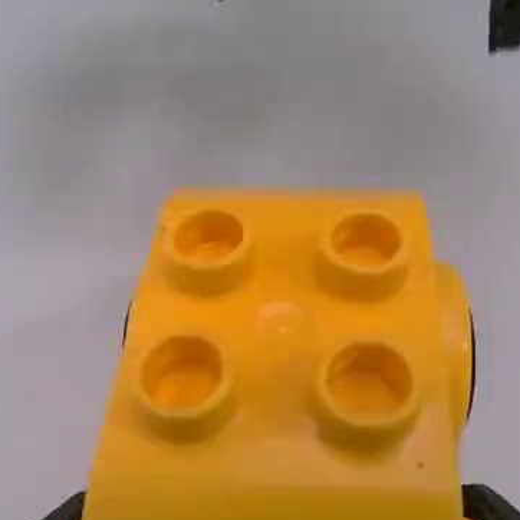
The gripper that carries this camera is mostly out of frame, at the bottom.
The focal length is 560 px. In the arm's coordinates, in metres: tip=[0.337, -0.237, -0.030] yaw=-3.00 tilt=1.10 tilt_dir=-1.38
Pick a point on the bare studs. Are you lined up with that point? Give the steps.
Bare studs: pixel (368, 385)
Spot straight below the gripper: (280, 519)
Error right in the picture ≈ 0.014 m
Error up in the picture ≈ 0.006 m
Picture right, in the arm's axes = (cos(yaw), sin(yaw)) = (cos(-3.00), sin(-3.00)) = (-0.990, -0.141)
Picture up, in the arm's axes = (-sin(yaw), cos(yaw)) = (0.141, -0.990)
Move = error right · picture right + error up · picture up = 0.014 · (-0.990, -0.141) + 0.006 · (0.141, -0.990) = (-0.013, -0.008) m
New position = tip + move = (0.337, -0.237) + (-0.013, -0.008) = (0.324, -0.245) m
Length of the move = √((-0.013)² + (-0.008)²) = 0.015 m
Lined up (within 0.02 m)? 0.015 < 0.02, so yes
